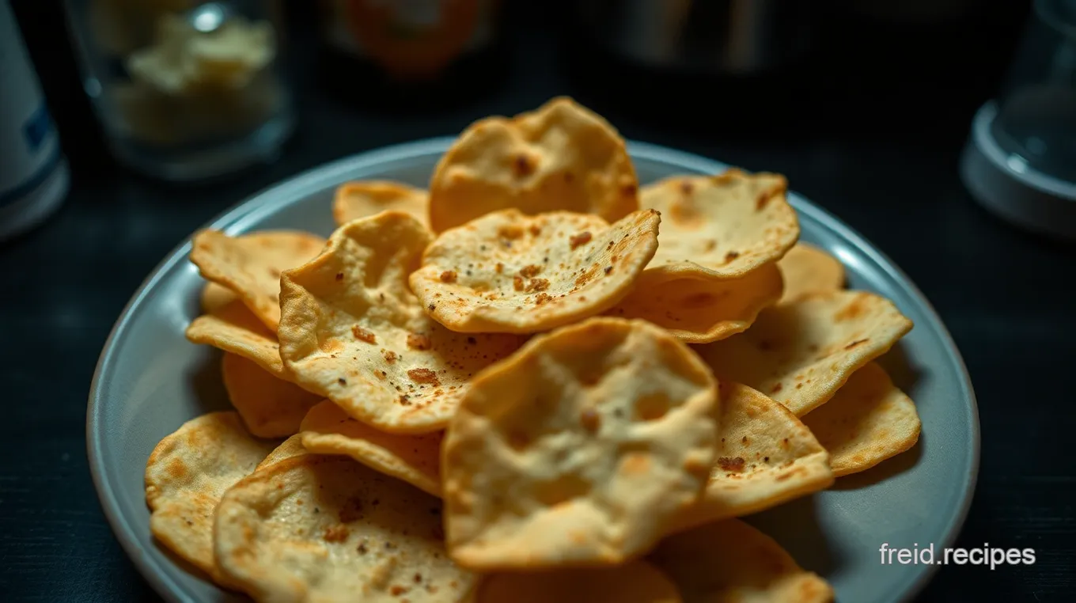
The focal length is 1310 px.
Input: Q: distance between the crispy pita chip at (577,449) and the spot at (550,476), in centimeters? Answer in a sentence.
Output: The crispy pita chip at (577,449) and the spot at (550,476) sit about 0.9 cm from each other.
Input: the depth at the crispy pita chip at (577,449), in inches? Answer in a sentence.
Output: Measured from the camera, the crispy pita chip at (577,449) is 12.1 in away.
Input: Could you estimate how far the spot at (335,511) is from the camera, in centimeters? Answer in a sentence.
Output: The distance from the camera to the spot at (335,511) is 33.3 cm.
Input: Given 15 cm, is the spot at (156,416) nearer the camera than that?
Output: no
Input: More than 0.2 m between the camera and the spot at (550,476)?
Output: yes
